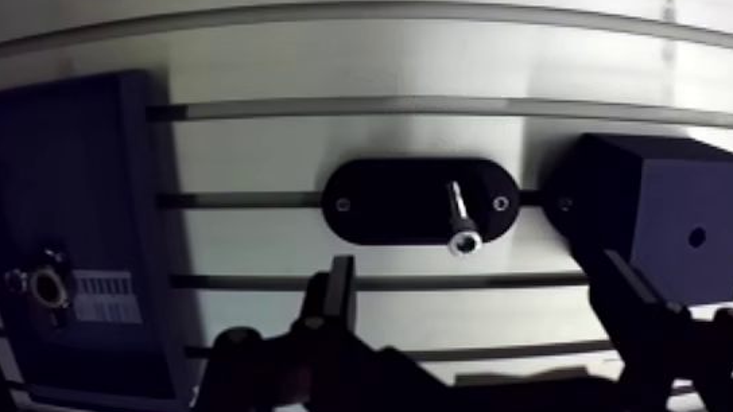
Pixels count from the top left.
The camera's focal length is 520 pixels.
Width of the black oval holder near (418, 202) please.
4.5 centimetres

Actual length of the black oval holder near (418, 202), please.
10.5 centimetres

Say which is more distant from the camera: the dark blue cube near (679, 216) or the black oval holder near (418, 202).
The black oval holder

